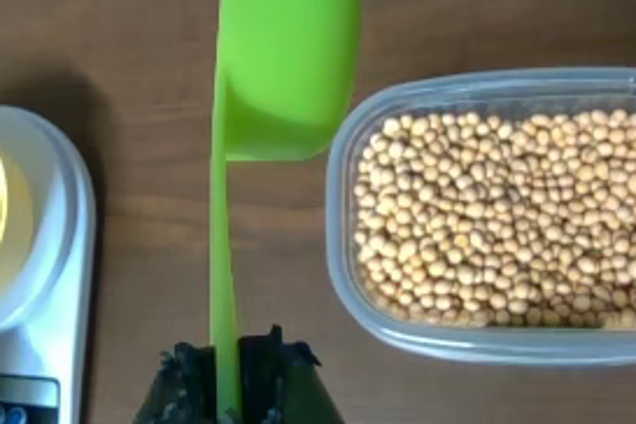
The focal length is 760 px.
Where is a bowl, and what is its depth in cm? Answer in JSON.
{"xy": [516, 94], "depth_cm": 32.9}
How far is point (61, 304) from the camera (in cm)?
42.7
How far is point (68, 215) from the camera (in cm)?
43.1
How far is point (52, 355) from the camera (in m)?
0.42
